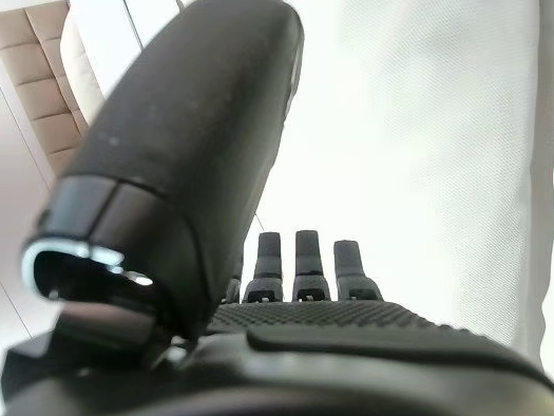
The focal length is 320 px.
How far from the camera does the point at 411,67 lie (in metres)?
0.348

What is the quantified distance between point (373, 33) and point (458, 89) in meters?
0.107

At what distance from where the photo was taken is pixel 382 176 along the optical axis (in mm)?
388

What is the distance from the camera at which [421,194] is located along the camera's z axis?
0.381 meters

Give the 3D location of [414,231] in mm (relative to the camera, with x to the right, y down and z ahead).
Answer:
(166, 29, 396)

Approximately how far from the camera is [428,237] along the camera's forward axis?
1.290 ft

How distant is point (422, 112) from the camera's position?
1.175ft

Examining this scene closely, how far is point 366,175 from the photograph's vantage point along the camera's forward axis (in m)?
0.395

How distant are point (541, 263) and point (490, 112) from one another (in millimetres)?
245

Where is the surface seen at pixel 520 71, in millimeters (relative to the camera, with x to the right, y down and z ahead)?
(263, -147, 364)

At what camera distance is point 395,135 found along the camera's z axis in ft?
1.212

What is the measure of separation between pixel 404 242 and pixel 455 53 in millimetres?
210

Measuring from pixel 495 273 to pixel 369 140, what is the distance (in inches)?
9.02

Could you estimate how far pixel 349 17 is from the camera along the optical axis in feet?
1.150
